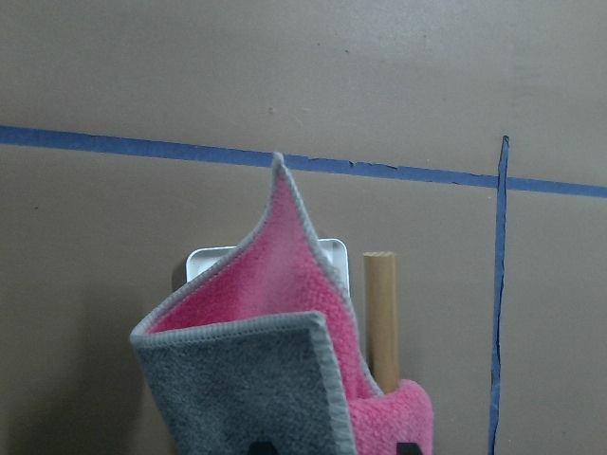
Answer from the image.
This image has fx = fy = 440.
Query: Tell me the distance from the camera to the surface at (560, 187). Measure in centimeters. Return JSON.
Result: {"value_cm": 37.7}
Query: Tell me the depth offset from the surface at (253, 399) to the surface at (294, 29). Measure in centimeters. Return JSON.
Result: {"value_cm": 14.2}
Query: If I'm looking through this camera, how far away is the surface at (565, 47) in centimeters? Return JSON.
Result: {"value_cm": 37.8}
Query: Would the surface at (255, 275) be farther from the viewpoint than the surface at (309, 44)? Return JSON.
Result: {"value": false}
